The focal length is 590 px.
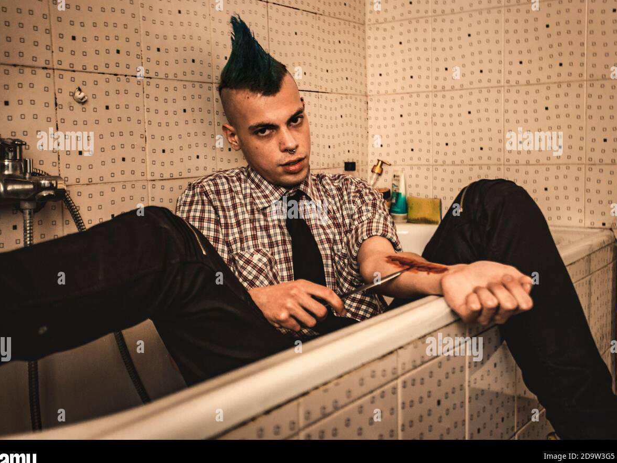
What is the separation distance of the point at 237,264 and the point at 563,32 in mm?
1344

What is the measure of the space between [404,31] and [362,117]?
36cm

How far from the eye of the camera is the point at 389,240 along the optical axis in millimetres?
1502

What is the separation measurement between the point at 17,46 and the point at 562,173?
5.48 feet

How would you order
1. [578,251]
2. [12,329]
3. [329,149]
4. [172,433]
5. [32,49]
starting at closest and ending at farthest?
[172,433] < [12,329] < [32,49] < [578,251] < [329,149]

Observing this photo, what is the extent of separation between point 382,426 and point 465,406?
0.26 m

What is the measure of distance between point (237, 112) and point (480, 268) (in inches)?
30.7

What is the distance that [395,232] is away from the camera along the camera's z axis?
5.04 feet

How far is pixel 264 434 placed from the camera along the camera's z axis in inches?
27.8

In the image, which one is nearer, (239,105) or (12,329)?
(12,329)

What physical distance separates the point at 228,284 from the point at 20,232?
588 millimetres

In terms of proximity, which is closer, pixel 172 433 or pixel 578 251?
pixel 172 433

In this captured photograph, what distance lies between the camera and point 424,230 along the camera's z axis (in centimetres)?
214

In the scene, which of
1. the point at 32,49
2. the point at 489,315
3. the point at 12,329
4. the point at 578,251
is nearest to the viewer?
the point at 12,329

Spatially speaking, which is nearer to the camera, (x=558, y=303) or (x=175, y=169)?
(x=558, y=303)

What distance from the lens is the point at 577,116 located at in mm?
1966

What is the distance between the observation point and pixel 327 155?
2.22 m

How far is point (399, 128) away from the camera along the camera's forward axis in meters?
2.35

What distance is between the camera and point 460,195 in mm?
1381

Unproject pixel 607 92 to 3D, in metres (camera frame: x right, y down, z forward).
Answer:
(0.95, -0.44, 1.91)

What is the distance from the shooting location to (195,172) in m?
1.72

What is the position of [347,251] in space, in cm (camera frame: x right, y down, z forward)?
(10, 5, 157)

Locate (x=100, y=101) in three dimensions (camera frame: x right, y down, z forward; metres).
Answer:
(-0.51, -0.32, 1.46)
